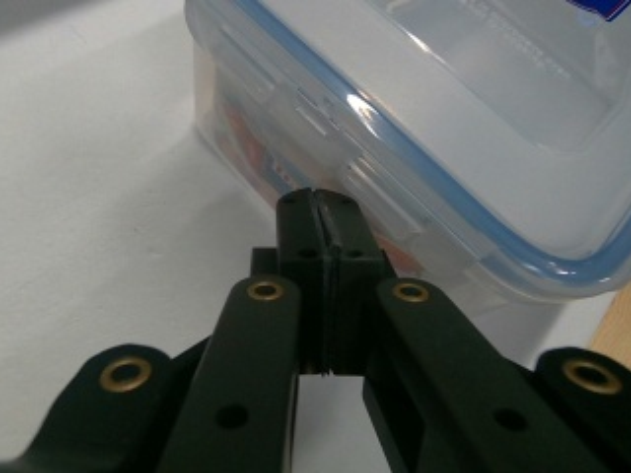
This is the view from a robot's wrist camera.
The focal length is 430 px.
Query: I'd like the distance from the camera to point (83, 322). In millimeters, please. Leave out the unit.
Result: 117
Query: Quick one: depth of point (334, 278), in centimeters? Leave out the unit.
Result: 8.4
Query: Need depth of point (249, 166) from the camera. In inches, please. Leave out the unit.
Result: 5.8
